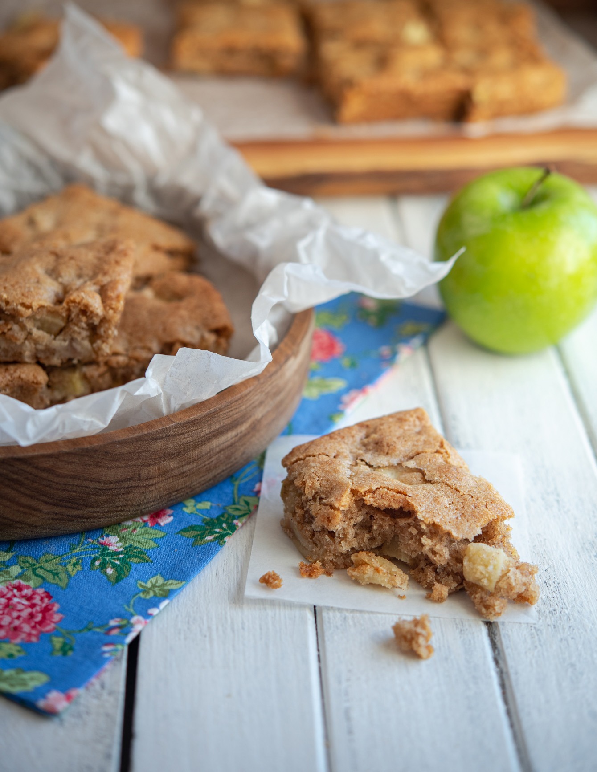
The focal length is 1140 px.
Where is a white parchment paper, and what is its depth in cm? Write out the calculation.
Location: (372, 595)
Edge pixels: (251, 555), (527, 541)
Span in pixels = sqrt((527 - 251)**2 + (555 - 541)**2) = 276 px
Real span ~ 10.1 cm
Distance from the camera = focal length * real span / span in pixels = 1140 * 10.1 / 276 = 41.7 cm
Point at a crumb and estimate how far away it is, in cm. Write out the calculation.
Location: (376, 571)
Edge pixels: (353, 562), (408, 581)
Span in pixels = sqrt((408 - 353)**2 + (581 - 562)**2) = 58 px
Real span ~ 2.1 cm
Distance from the camera = focal length * real span / span in pixels = 1140 * 2.1 / 58 = 41.3 cm
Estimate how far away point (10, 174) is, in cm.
58.5
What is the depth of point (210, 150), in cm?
59.4
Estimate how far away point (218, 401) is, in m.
0.426
